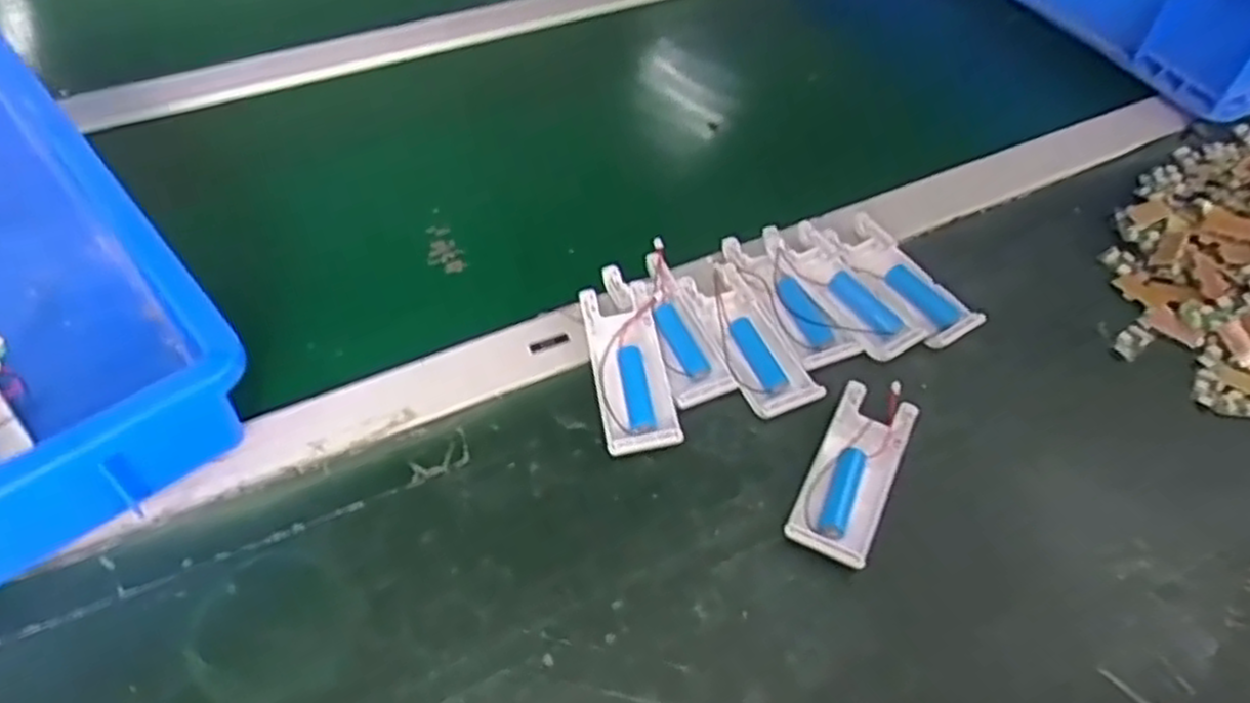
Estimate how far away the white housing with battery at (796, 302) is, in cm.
49.3
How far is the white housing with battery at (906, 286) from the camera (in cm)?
51.2
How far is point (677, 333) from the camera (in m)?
0.468
